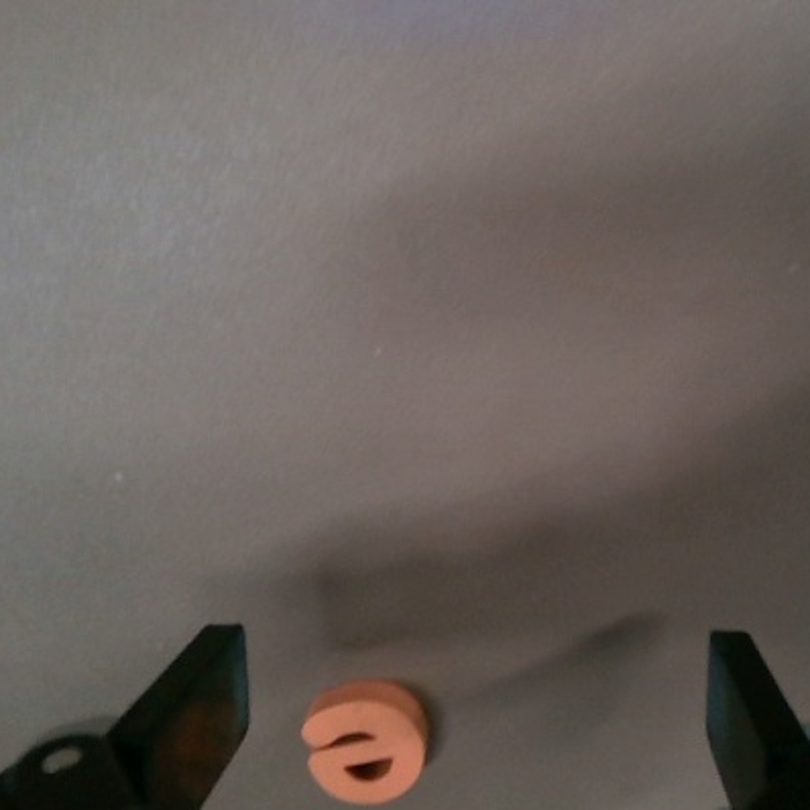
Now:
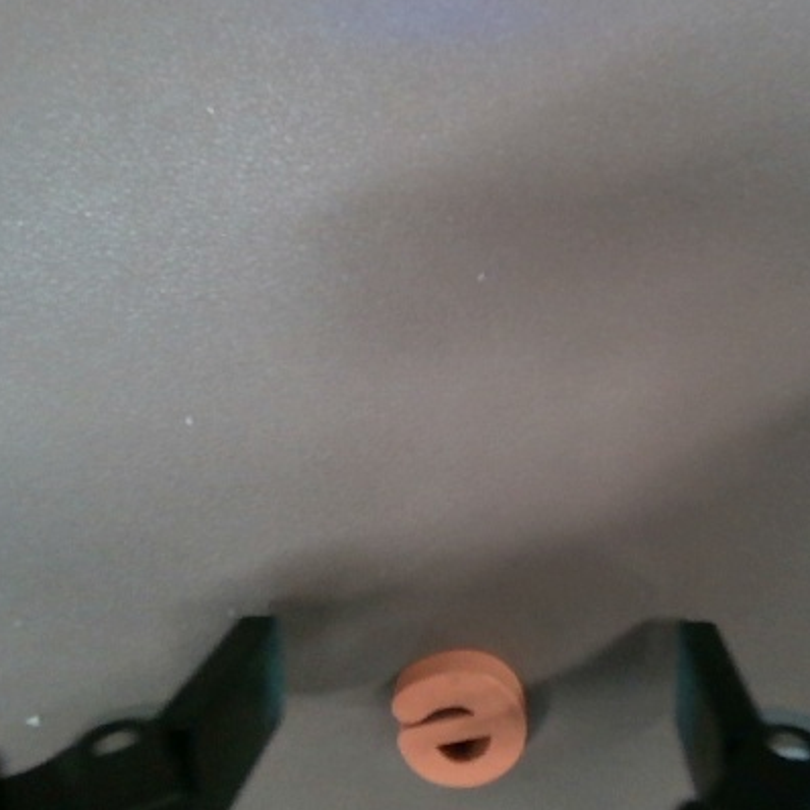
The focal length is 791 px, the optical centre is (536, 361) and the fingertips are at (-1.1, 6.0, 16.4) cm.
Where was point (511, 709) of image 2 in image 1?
[410, 734]
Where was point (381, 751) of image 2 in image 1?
[294, 772]
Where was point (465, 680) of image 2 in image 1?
[368, 708]
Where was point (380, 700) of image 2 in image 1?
[294, 726]
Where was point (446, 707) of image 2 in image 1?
[351, 732]
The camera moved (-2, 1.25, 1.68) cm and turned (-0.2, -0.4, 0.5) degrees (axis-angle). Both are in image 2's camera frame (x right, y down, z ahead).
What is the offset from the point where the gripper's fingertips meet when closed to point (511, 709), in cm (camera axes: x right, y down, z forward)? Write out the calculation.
In image 1: (410, 734)
Lens distortion: small
Corrected for the turn = (410, 734) rotated by (0.2, 0.4, -0.5) degrees = (419, 731)
Shift in x = 419 - 511 = -92 px
Pixels from centre = 419 - 536 = -117 px
Depth = (focal length * move right - pixels from centre * move ahead) / shift = (791 * (-2) - (-117) * 1.68) / (-92) = (-1582 - (-196.56)) / (-92) = -1385.44 / (-92) = 15.1 cm
Right of the camera = (x - centre x) * depth / focal length = (511 - 536) * 15.1 / 791 = -0.5 cm
Down from the camera = (y - centre y) * depth / focal length = (709 - 361) * 15.1 / 791 = 6.6 cm
From the fingertips = (right, down, depth) - fingertips = (-0.5, 6.6, 15.1) - (-1.1, 6.0, 16.4) = (0.6, 0.6, -1.3) cm
Between the fingers? yes
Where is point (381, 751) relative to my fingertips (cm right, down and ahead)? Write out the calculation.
In image 1: (294, 772)
Lens distortion: small
Corrected for the turn = (294, 772) rotated by (0.2, 0.4, -0.5) degrees = (304, 770)
Shift in x = 304 - 381 = -77 px
Pixels from centre = 304 - 536 = -232 px
Depth = (focal length * move right - pixels from centre * move ahead) / shift = (791 * (-2) - (-232) * 1.68) / (-77) = (-1582 - (-389.76)) / (-77) = -1192.24 / (-77) = 15.5 cm
Right of the camera = (x - centre x) * depth / focal length = (381 - 536) * 15.5 / 791 = -3.0 cm
Down from the camera = (y - centre y) * depth / focal length = (751 - 361) * 15.5 / 791 = 7.6 cm
From the fingertips = (right, down, depth) - fingertips = (-3.0, 7.6, 15.5) - (-1.1, 6.0, 16.4) = (-1.9, 1.6, -0.9) cm
Between the fingers? maybe
